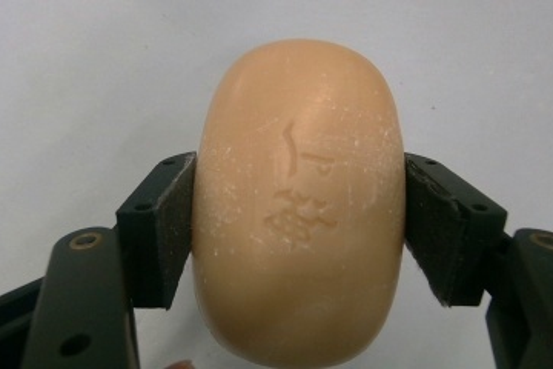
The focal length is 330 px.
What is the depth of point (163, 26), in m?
0.166
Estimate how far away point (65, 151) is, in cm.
15.0
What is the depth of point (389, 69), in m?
0.170
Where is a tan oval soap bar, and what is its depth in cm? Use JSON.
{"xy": [298, 192], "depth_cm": 7.4}
